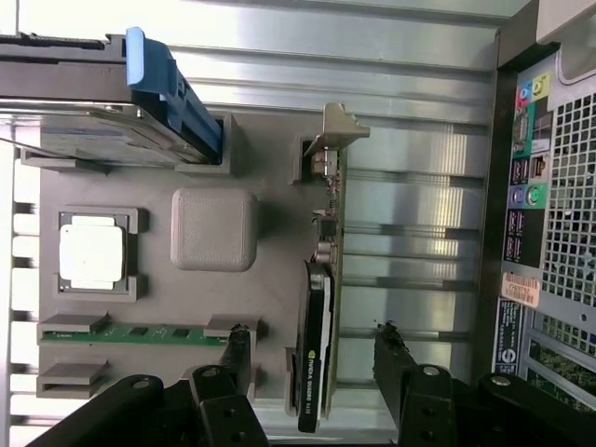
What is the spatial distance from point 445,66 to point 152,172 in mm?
228

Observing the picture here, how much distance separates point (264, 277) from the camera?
0.882 feet

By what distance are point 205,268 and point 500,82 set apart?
9.67 inches

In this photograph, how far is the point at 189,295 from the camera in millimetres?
267

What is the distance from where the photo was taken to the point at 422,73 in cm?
26.9

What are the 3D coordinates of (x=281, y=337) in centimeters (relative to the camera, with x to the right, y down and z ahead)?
(-1.1, 8.1, 27.1)

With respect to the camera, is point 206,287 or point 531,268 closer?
point 531,268

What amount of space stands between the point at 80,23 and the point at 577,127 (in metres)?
0.33

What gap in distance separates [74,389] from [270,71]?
260 mm

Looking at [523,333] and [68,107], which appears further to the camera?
[523,333]

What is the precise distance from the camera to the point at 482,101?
27.2cm

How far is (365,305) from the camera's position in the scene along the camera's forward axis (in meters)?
0.28

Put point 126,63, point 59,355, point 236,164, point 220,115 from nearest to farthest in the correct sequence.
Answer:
point 126,63 < point 220,115 < point 236,164 < point 59,355

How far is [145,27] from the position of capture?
0.26 meters

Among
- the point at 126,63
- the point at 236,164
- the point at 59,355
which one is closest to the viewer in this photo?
the point at 126,63

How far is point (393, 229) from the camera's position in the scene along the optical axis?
27.5 centimetres

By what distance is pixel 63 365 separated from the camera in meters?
0.26

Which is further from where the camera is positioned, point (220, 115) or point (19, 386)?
point (19, 386)

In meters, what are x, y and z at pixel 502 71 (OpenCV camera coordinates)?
(0.144, -0.110, 0.255)

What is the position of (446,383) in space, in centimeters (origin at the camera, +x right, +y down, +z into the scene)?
(3.9, 4.1, 9.6)

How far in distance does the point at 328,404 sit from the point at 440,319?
0.12 metres

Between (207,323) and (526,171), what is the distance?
245 mm

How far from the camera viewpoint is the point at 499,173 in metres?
0.26
